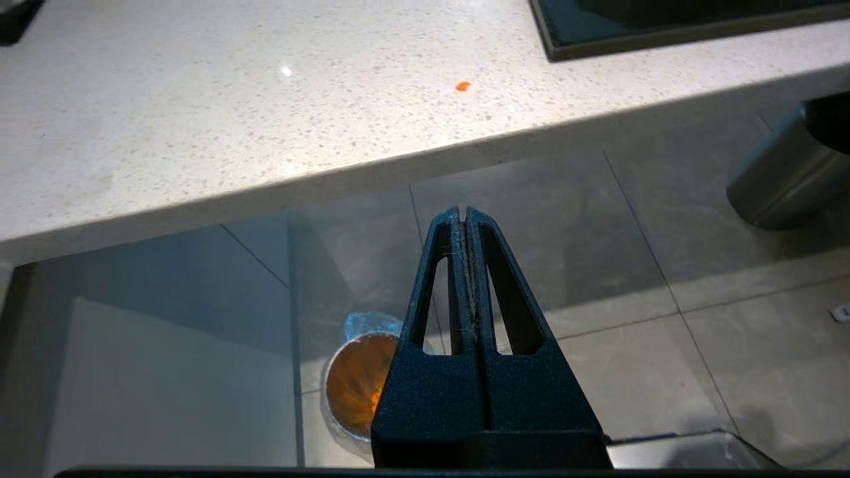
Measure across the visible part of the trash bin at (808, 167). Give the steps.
Real size ≈ 20.8 cm
Opposite edges: (774, 133), (837, 196)
Size in pixels = √((837 - 774)² + (196 - 133)²) = 89 px
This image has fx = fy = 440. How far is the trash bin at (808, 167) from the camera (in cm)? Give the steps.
Distance from the camera = focal length × real size / size in pixels = 440 × 20.8 / 89 = 102.8 cm
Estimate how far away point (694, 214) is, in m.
1.198
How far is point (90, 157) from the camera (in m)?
0.366
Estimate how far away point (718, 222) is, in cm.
118.1
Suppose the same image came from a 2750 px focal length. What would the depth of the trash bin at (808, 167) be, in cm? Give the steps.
Distance from the camera = focal length × real size / size in pixels = 2750 × 20.8 / 89 = 642.7 cm
